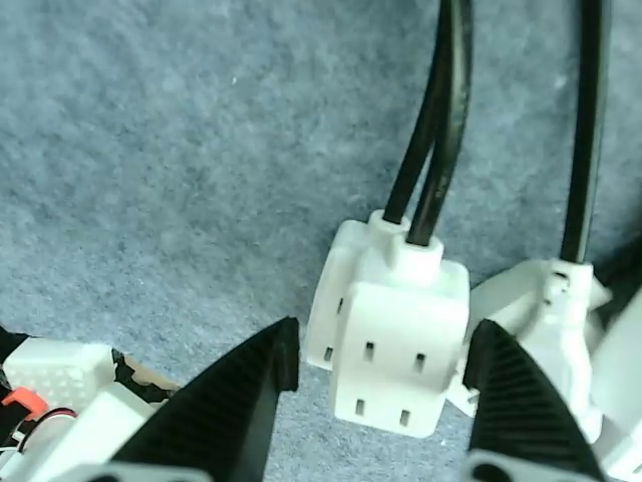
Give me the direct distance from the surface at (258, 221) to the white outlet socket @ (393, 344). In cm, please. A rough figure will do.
approx. 6 centimetres

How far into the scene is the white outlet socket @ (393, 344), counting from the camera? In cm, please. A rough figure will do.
approx. 12 centimetres

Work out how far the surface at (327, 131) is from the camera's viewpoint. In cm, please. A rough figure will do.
approx. 12 centimetres

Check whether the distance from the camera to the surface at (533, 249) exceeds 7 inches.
nope

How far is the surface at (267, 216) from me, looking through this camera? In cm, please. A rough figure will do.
approx. 15 centimetres

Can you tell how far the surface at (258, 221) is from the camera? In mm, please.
approx. 149 millimetres

